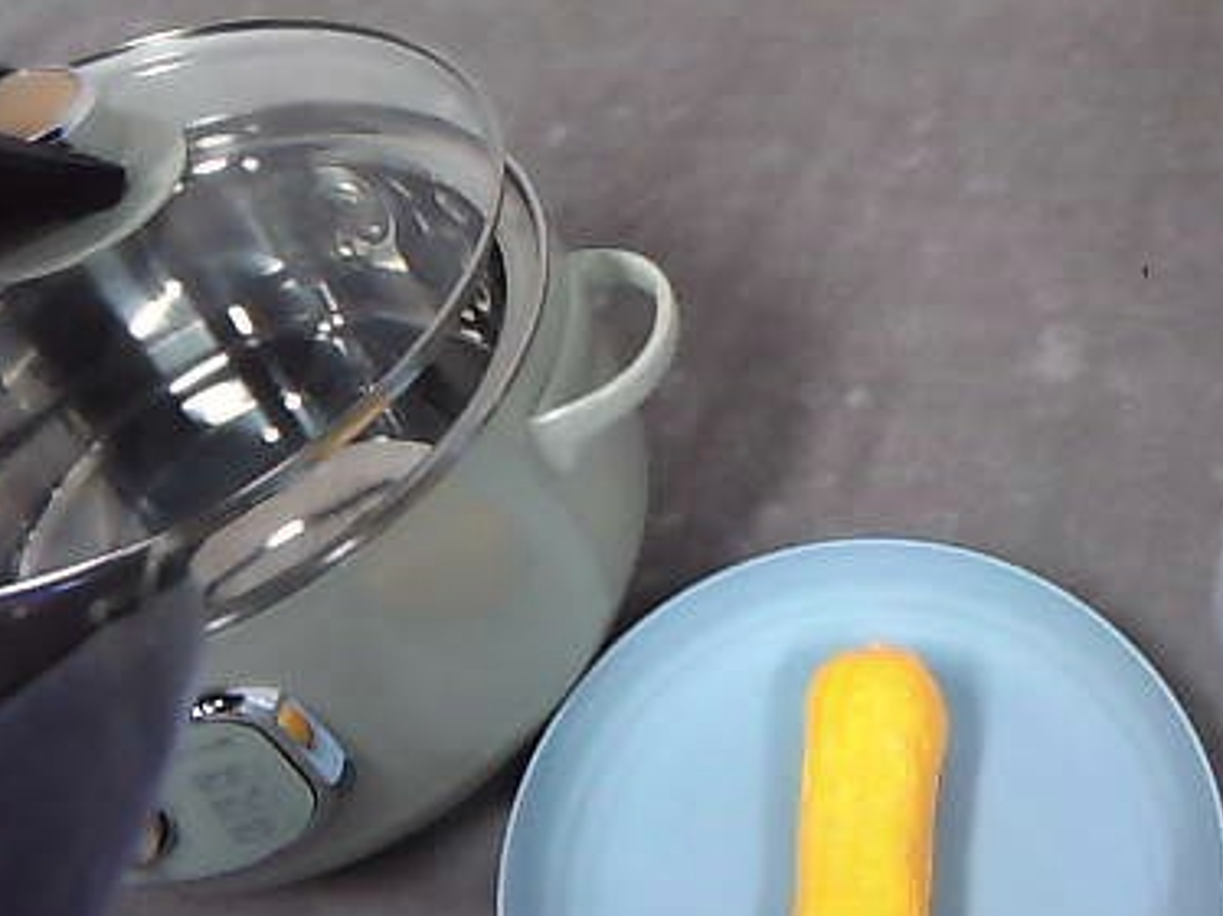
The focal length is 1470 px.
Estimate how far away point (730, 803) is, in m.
0.44
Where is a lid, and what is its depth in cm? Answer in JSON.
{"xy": [24, 420], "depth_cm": 48.0}
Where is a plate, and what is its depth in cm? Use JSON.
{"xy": [1084, 878], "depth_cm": 40.0}
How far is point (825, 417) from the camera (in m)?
0.54
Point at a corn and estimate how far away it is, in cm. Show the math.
Pixel: (874, 704)
Edges: (799, 859), (930, 871)
Size in pixels = sqrt((930 - 799)^2 + (871 - 859)^2) = 132 px
Real size ≈ 3.4 cm
Distance = focal length * real size / size in pixels = 1470 * 3.4 / 132 = 37.9 cm
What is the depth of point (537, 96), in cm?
73.2
